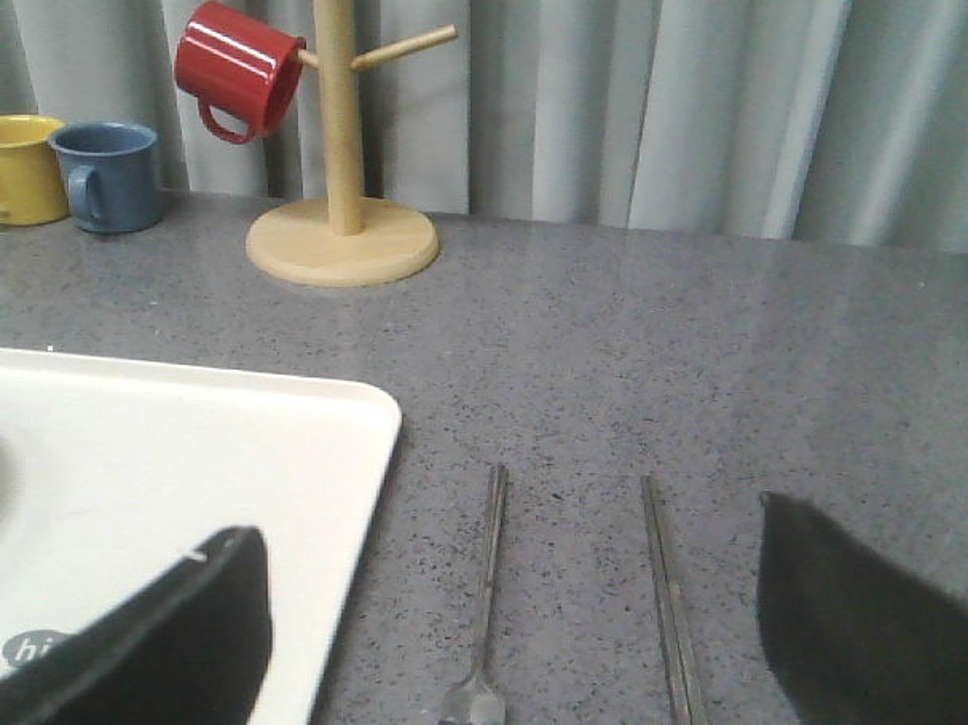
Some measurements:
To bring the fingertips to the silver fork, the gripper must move 16 mm left, 159 mm down and 137 mm forward.
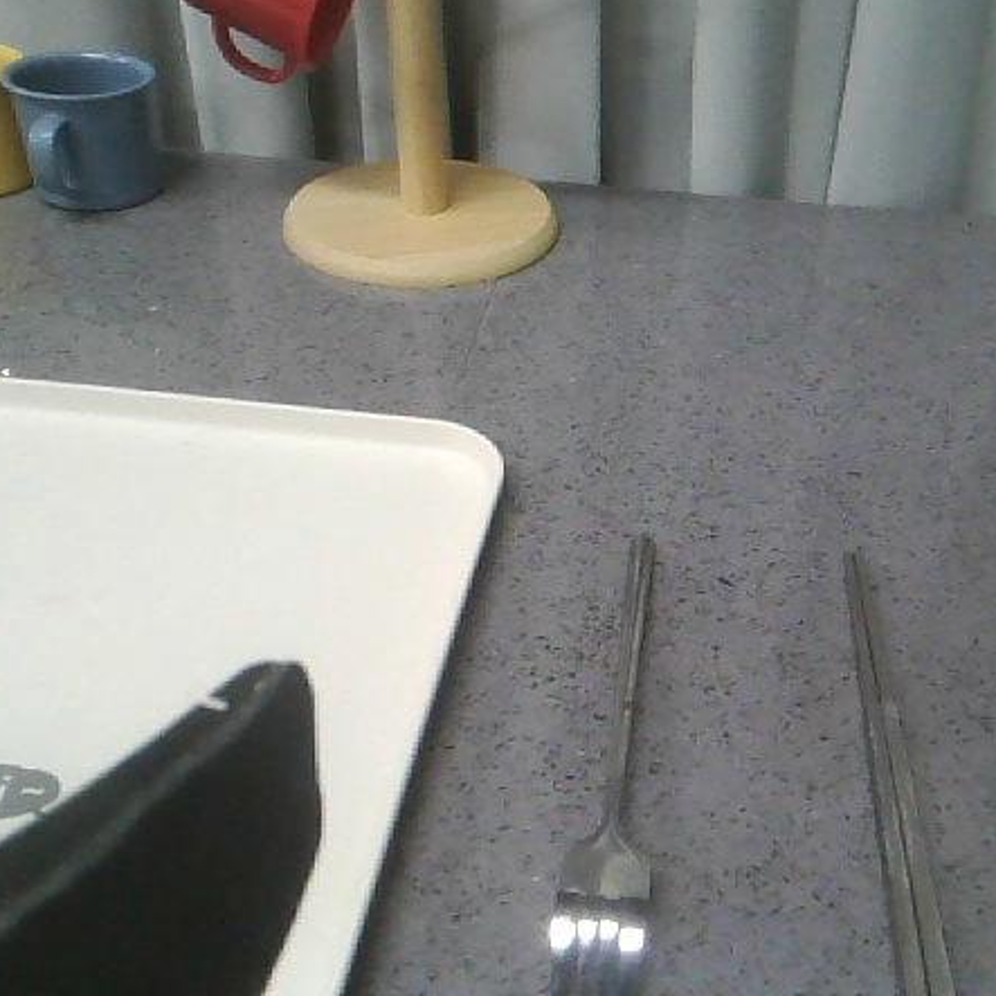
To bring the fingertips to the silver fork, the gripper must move 16 mm left, 148 mm down and 140 mm forward.
